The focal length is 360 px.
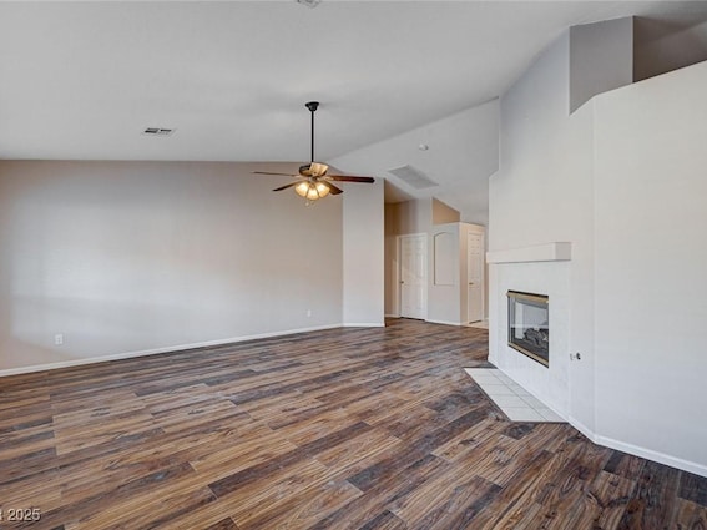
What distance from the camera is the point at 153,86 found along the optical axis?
328 cm

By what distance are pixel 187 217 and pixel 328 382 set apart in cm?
363

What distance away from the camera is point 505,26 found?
2743mm

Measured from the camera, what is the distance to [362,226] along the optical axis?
7718 millimetres

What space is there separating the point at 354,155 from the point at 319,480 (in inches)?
219

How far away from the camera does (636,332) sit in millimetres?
2416

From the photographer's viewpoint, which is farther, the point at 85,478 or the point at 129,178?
the point at 129,178

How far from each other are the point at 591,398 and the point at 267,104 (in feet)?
13.5

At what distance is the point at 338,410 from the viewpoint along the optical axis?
3.33 meters

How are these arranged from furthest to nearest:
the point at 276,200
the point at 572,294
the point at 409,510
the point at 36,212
the point at 276,200 → the point at 36,212 → the point at 572,294 → the point at 409,510

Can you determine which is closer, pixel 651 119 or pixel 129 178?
pixel 651 119

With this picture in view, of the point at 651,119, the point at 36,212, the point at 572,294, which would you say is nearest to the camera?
the point at 651,119

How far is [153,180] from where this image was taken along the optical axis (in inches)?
222

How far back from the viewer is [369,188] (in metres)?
7.71

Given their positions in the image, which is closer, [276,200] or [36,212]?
[36,212]

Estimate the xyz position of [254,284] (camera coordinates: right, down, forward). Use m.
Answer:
(-1.75, 0.36, 6.55)

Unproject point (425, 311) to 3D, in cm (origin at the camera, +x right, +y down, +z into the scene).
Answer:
(174, 110, 856)

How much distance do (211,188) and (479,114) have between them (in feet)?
14.2

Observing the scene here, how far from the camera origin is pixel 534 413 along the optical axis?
3171mm

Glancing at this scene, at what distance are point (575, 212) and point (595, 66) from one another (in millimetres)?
1215

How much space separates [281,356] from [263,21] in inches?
164

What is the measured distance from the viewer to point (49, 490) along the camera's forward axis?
229 cm

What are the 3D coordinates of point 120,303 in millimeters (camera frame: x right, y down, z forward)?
(-3372, 561, 5399)
